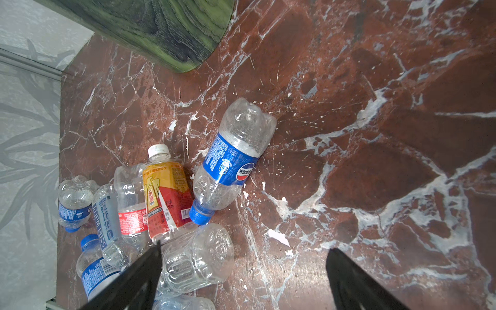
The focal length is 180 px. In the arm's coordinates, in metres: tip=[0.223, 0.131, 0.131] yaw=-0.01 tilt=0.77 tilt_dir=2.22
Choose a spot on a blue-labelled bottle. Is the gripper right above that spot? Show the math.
Blue-labelled bottle: pixel (247, 128)
Going straight down, the gripper lands at: (295, 214)
Error right in the picture ≈ -0.034 m
Error up in the picture ≈ 0.088 m
Picture right, in the arm's axes = (cos(yaw), sin(yaw)) = (cos(-0.01), sin(-0.01)) = (1.000, -0.010)
Picture up, in the arm's axes = (-sin(yaw), cos(yaw)) = (0.010, 1.000)
Move = error right · picture right + error up · picture up = -0.034 · (1.000, -0.010) + 0.088 · (0.010, 1.000) = (-0.033, 0.088) m
Target = tip + move = (0.223, 0.131) + (-0.033, 0.088) = (0.190, 0.219) m
Distance to move = √((-0.033)² + 0.088²) = 0.094 m
Lined up (within 0.02 m)? 0.094 ≥ 0.02, so no
